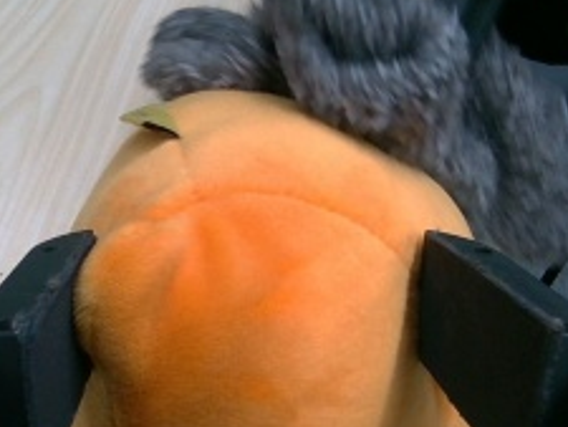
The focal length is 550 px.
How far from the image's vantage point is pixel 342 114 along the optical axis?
122 millimetres

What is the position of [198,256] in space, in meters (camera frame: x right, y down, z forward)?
(-0.013, 0.007, 0.084)

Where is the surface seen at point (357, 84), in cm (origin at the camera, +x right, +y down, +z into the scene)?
(1.5, -2.7, 12.1)

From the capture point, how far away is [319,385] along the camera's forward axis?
0.083 metres

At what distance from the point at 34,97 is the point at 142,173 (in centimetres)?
21.3

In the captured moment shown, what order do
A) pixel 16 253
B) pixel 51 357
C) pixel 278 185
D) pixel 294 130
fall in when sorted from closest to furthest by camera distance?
pixel 51 357 < pixel 278 185 < pixel 294 130 < pixel 16 253

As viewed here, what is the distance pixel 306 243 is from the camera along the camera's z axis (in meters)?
0.089

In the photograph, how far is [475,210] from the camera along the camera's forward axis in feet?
0.518

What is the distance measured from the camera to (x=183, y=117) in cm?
10.3

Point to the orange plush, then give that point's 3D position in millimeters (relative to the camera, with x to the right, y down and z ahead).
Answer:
(256, 334), at (-4, 18, 81)

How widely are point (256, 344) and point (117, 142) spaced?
202mm

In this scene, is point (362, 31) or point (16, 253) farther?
point (16, 253)

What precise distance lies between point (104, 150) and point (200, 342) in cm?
19.6

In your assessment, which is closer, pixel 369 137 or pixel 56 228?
pixel 369 137

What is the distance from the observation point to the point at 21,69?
0.283m

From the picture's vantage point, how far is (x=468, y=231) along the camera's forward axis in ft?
0.431

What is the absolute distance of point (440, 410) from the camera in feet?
0.328
